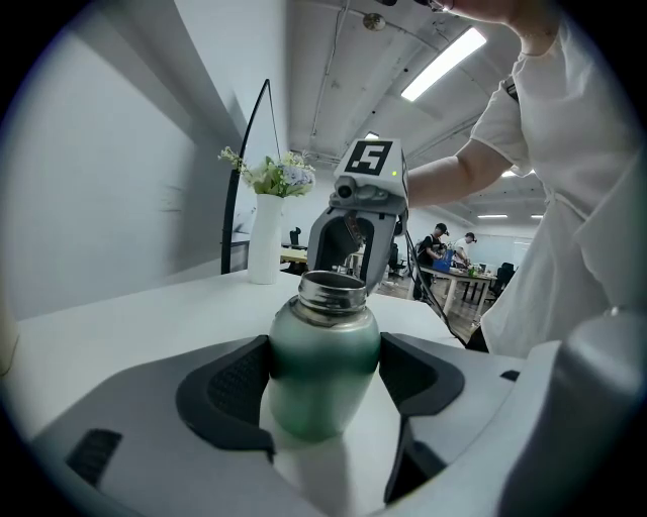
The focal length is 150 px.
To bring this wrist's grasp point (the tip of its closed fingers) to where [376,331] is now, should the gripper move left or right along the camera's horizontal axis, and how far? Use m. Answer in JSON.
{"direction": "right", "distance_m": 0.028}

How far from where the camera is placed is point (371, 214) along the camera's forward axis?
0.597ft

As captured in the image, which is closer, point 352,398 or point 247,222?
point 352,398

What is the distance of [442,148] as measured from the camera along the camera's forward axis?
9.010 ft

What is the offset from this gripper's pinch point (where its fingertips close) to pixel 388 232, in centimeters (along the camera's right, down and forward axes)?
(6.6, -8.3, 5.4)

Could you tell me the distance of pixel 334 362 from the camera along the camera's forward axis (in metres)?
0.077

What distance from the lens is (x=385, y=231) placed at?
0.544ft

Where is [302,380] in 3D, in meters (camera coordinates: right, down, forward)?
(-0.013, 0.075, 0.079)

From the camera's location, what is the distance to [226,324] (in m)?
0.203

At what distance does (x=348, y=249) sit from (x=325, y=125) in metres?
3.819

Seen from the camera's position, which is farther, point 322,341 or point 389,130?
point 389,130

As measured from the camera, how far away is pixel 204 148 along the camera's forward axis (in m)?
0.630

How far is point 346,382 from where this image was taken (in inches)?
3.11

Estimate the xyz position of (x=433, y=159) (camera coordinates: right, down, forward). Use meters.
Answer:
(3.072, -2.805, 3.277)

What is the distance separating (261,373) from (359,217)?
19.0 cm

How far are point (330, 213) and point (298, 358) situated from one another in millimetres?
187

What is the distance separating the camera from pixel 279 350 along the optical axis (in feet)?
0.279

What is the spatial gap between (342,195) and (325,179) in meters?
5.167

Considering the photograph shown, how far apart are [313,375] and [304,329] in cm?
3.0

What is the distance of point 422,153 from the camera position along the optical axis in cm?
310.3

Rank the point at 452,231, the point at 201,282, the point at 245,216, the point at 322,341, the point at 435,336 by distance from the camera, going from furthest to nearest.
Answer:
the point at 452,231 → the point at 245,216 → the point at 201,282 → the point at 435,336 → the point at 322,341

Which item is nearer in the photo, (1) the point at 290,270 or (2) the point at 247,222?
(2) the point at 247,222

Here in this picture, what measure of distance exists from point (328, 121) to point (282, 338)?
153.16 inches

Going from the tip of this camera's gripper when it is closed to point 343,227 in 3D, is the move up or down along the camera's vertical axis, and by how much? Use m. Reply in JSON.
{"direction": "up", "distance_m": 0.099}

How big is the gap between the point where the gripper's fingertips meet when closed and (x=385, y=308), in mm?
304

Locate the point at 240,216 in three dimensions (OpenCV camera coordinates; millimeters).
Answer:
(-390, -197, 648)

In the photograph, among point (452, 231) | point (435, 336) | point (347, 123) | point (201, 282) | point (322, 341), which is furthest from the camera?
point (452, 231)
